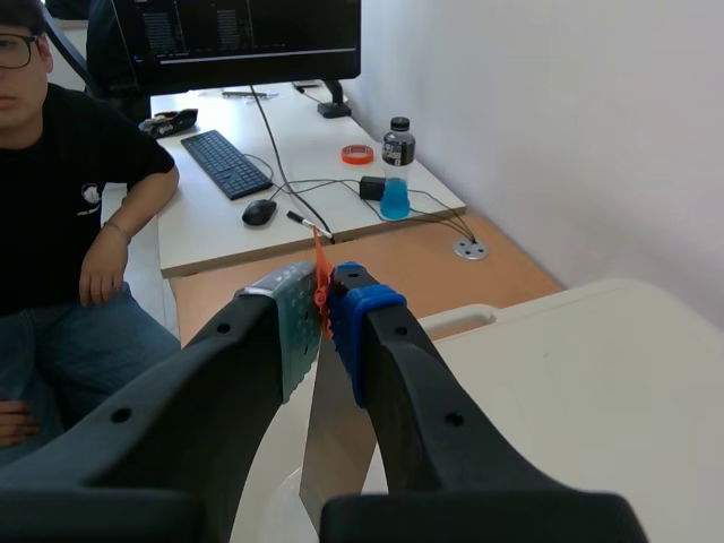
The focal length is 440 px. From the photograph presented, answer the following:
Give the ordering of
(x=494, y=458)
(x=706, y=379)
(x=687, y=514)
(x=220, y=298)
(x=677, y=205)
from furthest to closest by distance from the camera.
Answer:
(x=220, y=298) → (x=677, y=205) → (x=706, y=379) → (x=687, y=514) → (x=494, y=458)

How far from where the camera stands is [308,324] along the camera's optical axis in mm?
123

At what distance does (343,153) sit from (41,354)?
85.5 centimetres

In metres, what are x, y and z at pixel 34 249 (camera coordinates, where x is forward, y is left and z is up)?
(0.829, 0.635, 0.037)

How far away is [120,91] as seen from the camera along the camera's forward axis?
1957 millimetres

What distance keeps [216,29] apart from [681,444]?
123.1 centimetres

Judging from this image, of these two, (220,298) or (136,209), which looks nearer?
(220,298)

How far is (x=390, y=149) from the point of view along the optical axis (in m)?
0.904

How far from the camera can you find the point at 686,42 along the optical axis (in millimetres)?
556

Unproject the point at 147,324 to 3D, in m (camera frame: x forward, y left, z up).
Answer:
(0.985, 0.495, -0.123)

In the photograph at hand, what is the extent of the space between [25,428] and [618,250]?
1.076 metres

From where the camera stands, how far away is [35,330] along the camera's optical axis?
0.892 m

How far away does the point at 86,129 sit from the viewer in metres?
0.863

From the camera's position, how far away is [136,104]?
6.587 ft

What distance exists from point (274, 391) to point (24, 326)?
39.49 inches

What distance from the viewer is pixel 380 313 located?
0.099m

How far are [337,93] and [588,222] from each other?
3.295 ft

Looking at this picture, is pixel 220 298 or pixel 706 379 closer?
pixel 706 379

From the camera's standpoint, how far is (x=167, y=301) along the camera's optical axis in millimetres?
1675

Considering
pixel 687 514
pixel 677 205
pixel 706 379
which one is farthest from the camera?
pixel 677 205

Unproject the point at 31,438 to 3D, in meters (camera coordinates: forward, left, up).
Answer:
(0.794, 0.614, -0.308)

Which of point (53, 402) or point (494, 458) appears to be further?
point (53, 402)

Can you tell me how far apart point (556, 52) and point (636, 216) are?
0.308 metres
